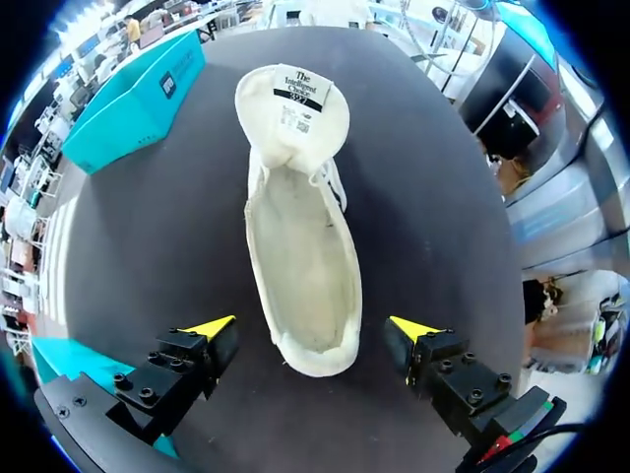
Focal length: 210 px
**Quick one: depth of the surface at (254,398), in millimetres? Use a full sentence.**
From the lens, the surface at (254,398) is about 190mm away.

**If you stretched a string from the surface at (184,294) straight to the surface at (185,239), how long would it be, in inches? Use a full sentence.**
The real-world distance between the surface at (184,294) and the surface at (185,239) is approximately 3in.

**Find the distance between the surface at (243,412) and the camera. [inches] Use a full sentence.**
In camera coordinates, the surface at (243,412) has a depth of 7in.

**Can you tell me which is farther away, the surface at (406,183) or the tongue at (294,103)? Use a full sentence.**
Out of the surface at (406,183) and the tongue at (294,103), the one further from the camera is the surface at (406,183).

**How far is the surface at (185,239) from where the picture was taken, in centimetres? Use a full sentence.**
The distance between the lens and the surface at (185,239) is 24cm.

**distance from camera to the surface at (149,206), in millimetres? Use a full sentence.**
The surface at (149,206) lies at roughly 253mm from the camera.

